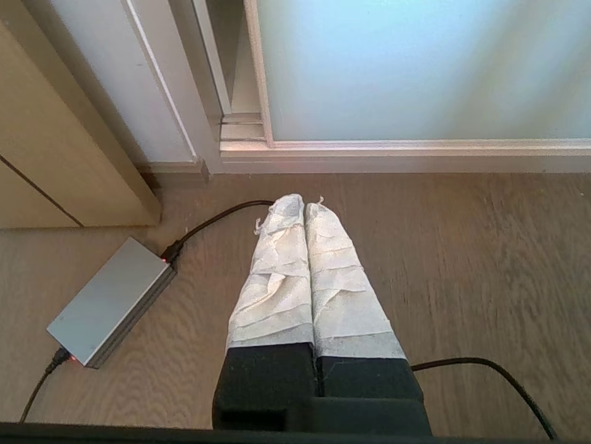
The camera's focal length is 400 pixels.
A grasp on the grey box at pixel column 90, row 327 requires a jaw opening of about 10.9 centimeters.
The distance from the camera to the grey box at pixel column 90, row 327 is 65.8 centimeters.
